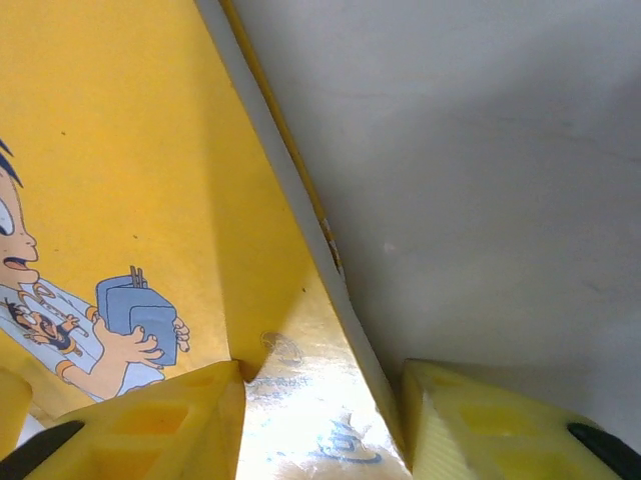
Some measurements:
Using depth, how far is the spot at pixel (337, 431) from the spot at pixel (100, 412), in centimetres? Reply in plain English.
Answer:
As the crow flies, the spot at pixel (337, 431) to the spot at pixel (100, 412) is 5.0cm.
Please give distance of the spot at pixel (393, 241) from the spot at pixel (350, 337). Give it in centimetres. Reply in plain English.
Answer:
Between the spot at pixel (393, 241) and the spot at pixel (350, 337), the distance is 2.0cm.
Estimate depth: the spot at pixel (350, 337). Give it in centimetres. Reply in plain English.
Answer:
Along the camera's viewing axis, the spot at pixel (350, 337) is 7.6cm out.
Is the distance from the camera to the spot at pixel (100, 412) smaller than the distance from the camera to the spot at pixel (337, 431)? Reply YES or NO.
Answer:
YES
What's the depth to the spot at pixel (384, 274), in centimetres? Reply in plain English.
Answer:
The distance from the camera to the spot at pixel (384, 274) is 8.0cm.
Compute the depth of the spot at pixel (159, 261) in camera coordinates. Give it in centimetres. Reply in plain English.
Answer:
The spot at pixel (159, 261) is at a depth of 8.0cm.
